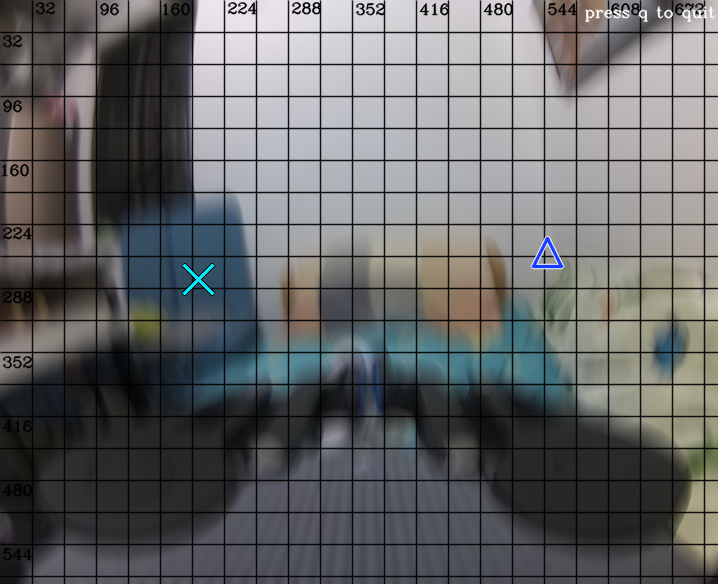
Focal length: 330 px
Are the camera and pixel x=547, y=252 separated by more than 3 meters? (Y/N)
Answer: N.
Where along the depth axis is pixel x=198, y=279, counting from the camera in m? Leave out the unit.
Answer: 1.35
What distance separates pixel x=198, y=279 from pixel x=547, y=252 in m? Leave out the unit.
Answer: 1.51
